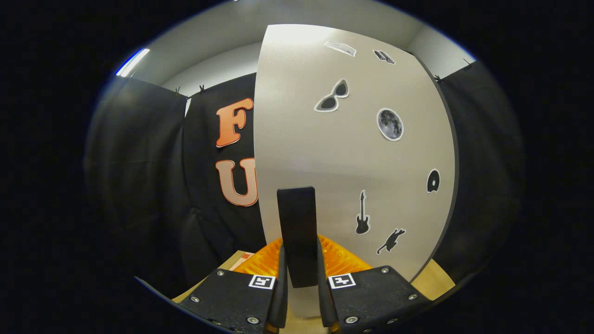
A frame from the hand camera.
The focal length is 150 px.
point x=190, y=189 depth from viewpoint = 77.4 cm.
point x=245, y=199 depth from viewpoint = 76.8 cm.
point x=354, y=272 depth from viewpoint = 7.4 cm.
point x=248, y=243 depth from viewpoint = 79.5 cm.
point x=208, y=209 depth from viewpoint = 80.3 cm.
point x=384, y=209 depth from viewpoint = 18.7 cm.
